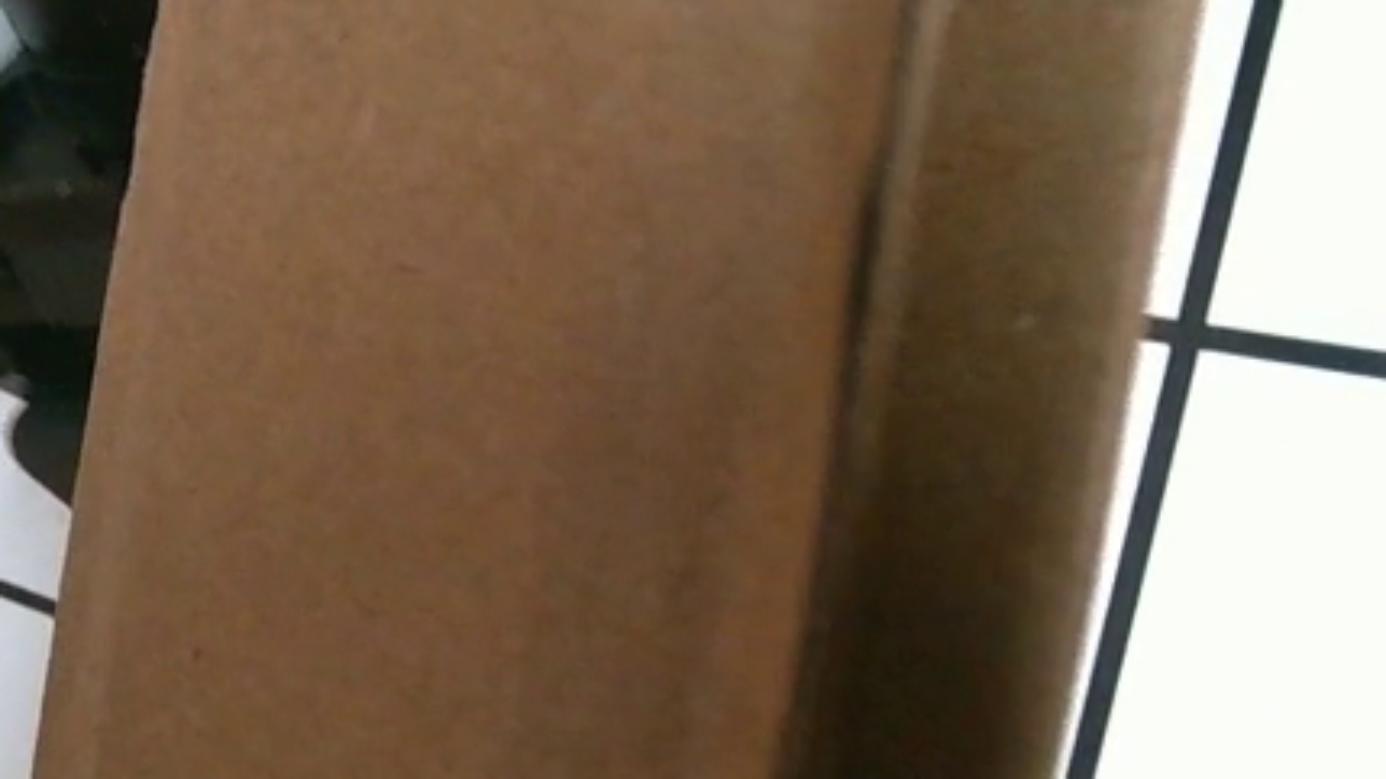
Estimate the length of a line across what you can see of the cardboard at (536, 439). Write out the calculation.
Actual size ≈ 5.7 cm
Edge pixels: (106, 368), (1094, 533)
Apparent size = sqrt((1094 - 106)^2 + (533 - 368)^2) = 1002 px
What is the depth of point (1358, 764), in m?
0.176
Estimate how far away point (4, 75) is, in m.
0.152
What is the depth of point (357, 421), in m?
0.070
